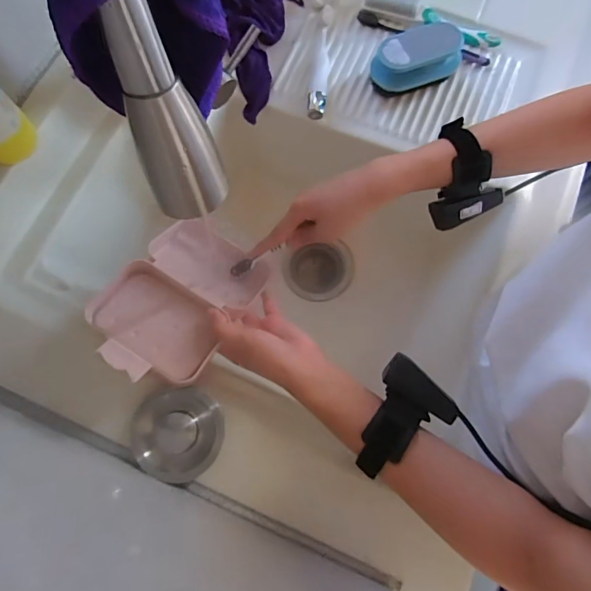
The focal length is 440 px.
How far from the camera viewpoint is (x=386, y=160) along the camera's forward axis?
1.410 feet

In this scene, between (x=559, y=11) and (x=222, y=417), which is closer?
(x=222, y=417)

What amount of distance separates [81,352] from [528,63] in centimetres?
65.7

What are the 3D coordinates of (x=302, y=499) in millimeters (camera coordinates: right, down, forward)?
(6, 189, 421)

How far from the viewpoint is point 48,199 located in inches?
19.11

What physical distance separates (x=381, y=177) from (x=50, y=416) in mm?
398

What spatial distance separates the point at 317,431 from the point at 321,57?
1.526ft

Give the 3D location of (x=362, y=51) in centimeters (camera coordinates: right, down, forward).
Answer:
(9.0, -32.7, 57.2)

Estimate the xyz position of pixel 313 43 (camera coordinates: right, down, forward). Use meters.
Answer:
(0.024, -0.340, 0.575)

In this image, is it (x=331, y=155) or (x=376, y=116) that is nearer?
(x=376, y=116)

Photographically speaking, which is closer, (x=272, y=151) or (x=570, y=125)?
(x=570, y=125)

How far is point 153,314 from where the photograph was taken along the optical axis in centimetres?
43.4

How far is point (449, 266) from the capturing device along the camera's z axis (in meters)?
0.585

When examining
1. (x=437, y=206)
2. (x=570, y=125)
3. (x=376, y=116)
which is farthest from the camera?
(x=376, y=116)

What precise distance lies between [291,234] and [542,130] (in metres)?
0.257

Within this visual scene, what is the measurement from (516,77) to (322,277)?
385 millimetres

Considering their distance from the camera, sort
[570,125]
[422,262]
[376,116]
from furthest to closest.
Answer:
[422,262] > [376,116] > [570,125]

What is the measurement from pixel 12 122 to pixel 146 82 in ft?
0.942

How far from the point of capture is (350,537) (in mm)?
411

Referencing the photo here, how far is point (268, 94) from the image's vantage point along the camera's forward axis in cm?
55.4

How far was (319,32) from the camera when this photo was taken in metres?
0.578

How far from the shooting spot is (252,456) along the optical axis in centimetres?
43.2

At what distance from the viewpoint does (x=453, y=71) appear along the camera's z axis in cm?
53.2
